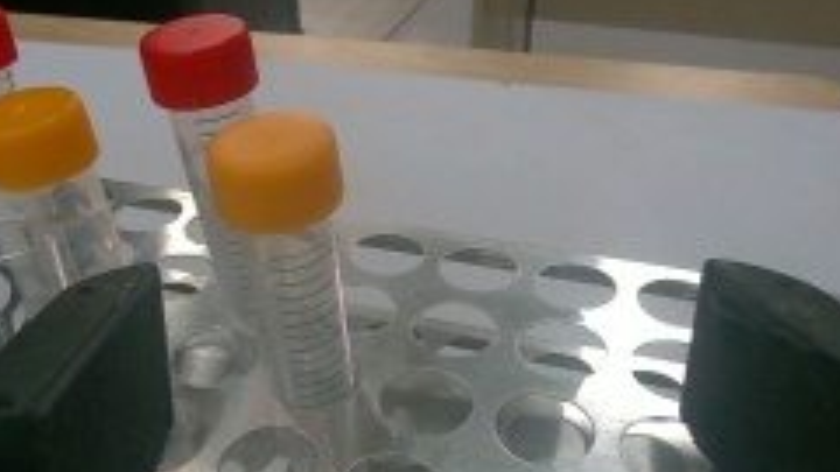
> The orange-capped tube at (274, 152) would end up on which side, right or left, if the picture were turned through 360°?
a: left b: right
a
> If the image were displayed upside down on a monitor, which of the orange-capped tube or the red cap at (197, 50) would a viewer see further up the screen?
a: the red cap b: the orange-capped tube
b
